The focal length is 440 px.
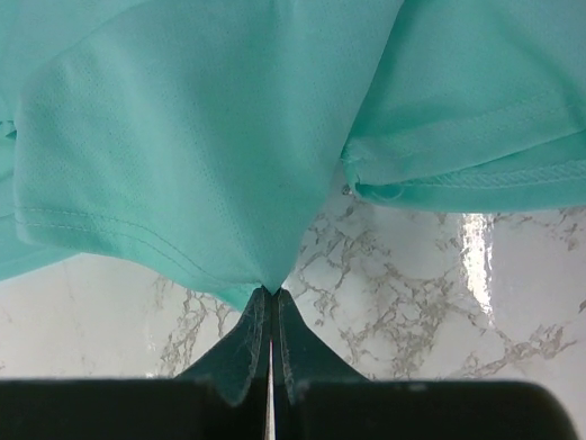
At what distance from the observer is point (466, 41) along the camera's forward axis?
0.164 m

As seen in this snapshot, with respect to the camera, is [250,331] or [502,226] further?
[502,226]

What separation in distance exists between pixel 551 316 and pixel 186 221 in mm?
146

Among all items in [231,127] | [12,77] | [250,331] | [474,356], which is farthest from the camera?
[12,77]

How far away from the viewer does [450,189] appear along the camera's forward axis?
6.77 inches

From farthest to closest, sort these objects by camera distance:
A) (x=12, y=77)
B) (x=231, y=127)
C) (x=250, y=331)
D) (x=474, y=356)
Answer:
(x=12, y=77) → (x=474, y=356) → (x=231, y=127) → (x=250, y=331)

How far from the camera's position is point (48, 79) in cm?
18.0

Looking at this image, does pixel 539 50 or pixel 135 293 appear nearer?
pixel 539 50

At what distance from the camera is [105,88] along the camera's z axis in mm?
172

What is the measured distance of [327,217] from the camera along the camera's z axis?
19.1 centimetres

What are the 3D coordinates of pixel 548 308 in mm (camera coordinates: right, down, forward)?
(100, 35, 173)

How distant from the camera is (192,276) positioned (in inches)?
6.81

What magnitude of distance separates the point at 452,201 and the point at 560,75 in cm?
5.5

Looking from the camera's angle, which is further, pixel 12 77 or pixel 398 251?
pixel 12 77

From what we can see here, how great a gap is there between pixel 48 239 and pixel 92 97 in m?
0.065

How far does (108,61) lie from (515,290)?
0.596 ft

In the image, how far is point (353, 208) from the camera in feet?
0.616

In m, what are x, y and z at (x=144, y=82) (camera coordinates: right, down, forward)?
(-0.054, -0.050, 0.160)

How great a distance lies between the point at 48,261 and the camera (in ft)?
0.766

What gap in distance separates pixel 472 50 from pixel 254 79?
80mm

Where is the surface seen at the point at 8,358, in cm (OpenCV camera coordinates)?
(-17.3, 8.4, 25.5)

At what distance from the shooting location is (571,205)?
0.165m

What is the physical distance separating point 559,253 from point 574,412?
0.065 meters
